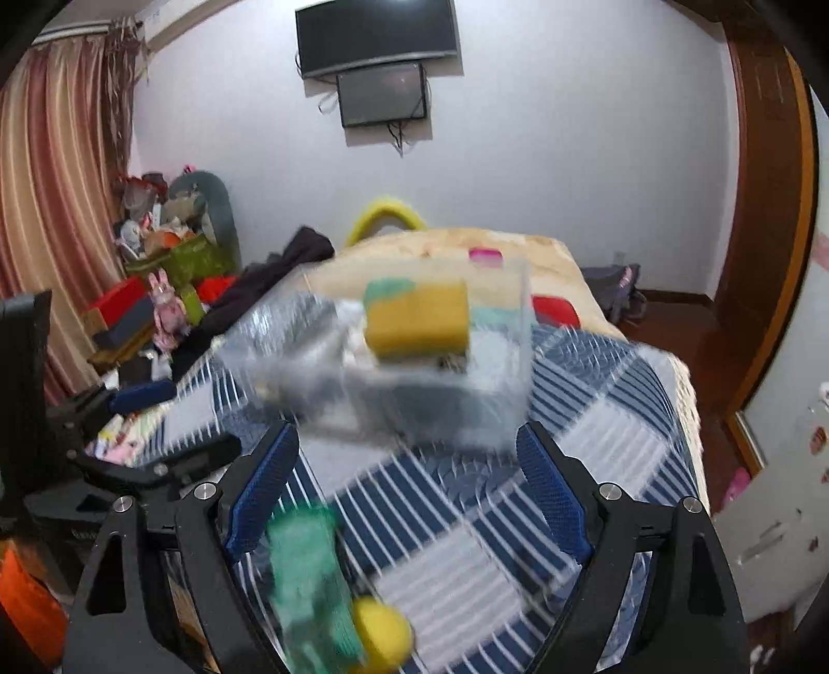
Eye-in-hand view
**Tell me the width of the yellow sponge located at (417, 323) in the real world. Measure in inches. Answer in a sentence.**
The yellow sponge located at (417, 323) measures 2.6 in across.

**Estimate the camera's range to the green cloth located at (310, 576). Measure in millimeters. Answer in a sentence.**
Measured from the camera, the green cloth located at (310, 576) is 131 mm away.

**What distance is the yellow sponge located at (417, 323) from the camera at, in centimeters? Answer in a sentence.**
The depth of the yellow sponge located at (417, 323) is 19.5 cm.

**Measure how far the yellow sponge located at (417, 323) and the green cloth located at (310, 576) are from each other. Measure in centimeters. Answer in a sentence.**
The estimated distance from the green cloth located at (310, 576) to the yellow sponge located at (417, 323) is 15.9 cm.

